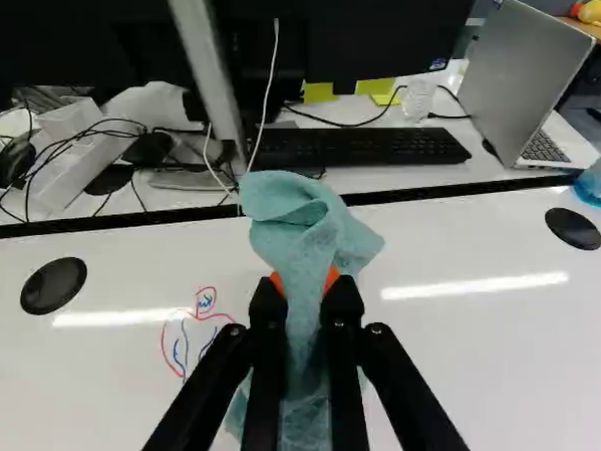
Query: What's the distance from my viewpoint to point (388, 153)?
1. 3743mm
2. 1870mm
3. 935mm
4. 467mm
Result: 4
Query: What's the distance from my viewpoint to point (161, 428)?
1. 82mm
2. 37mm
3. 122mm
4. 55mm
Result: 1
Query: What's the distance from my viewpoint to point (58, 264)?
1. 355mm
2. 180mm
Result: 1
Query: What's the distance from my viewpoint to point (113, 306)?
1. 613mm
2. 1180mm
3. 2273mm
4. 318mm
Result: 4
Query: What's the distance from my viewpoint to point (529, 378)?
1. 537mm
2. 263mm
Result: 2
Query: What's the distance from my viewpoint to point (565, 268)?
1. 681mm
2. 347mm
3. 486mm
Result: 2
